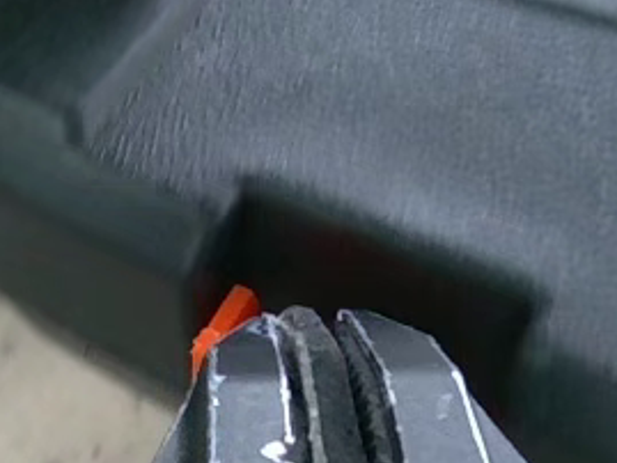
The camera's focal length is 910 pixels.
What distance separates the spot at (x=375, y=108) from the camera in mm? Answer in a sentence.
The distance between the lens and the spot at (x=375, y=108) is 107 millimetres.
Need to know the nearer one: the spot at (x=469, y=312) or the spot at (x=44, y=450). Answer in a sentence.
In the depth comparison of the spot at (x=469, y=312) and the spot at (x=44, y=450), the closer one is the spot at (x=469, y=312).
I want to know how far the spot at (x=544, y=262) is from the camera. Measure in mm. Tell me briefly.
The spot at (x=544, y=262) is at a depth of 95 millimetres.
